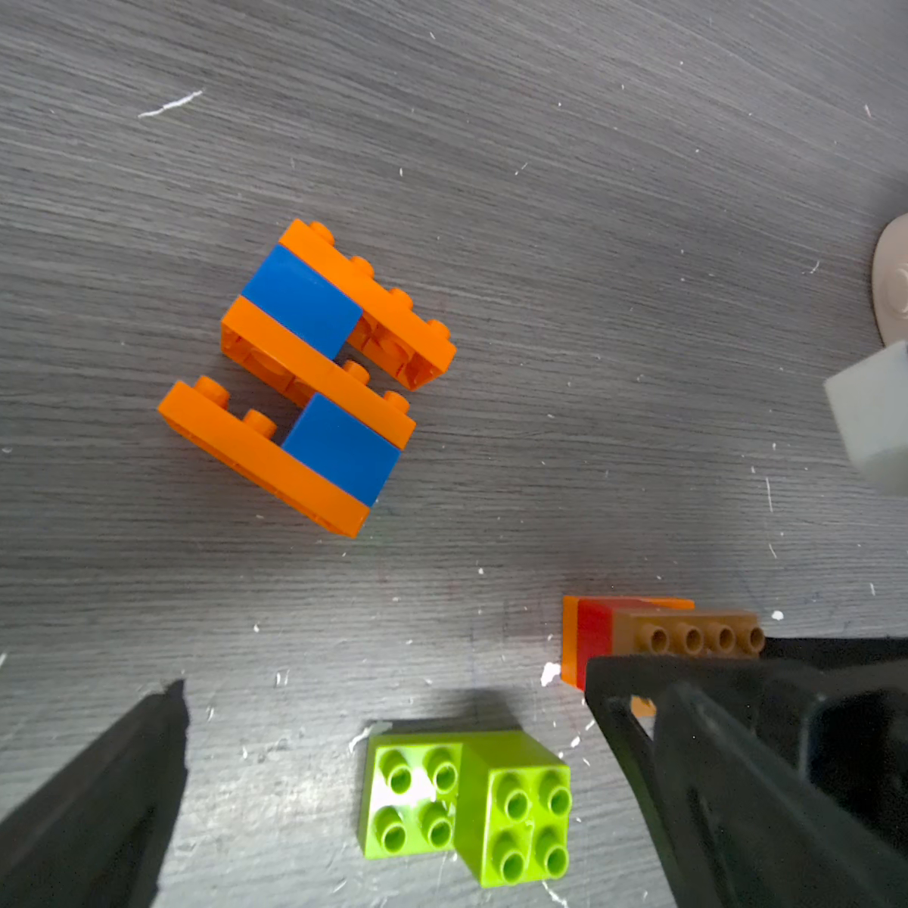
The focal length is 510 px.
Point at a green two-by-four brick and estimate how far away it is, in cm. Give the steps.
Location: (472, 792)
Endpoints: (361, 808), (570, 808)
Span in pixels = 570 - 361 = 209 px
Physical span ≈ 6.8 cm
Depth = focal length × physical span / span in pixels = 510 × 6.8 / 209 = 16.6 cm
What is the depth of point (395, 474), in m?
0.19
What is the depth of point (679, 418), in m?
0.25
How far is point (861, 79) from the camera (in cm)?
34.9
